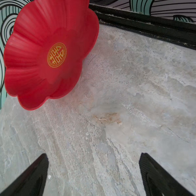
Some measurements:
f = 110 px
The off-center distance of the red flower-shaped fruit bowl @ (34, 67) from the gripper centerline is 15.5 centimeters left.
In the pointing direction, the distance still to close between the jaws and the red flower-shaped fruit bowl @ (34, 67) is 23.4 centimeters.
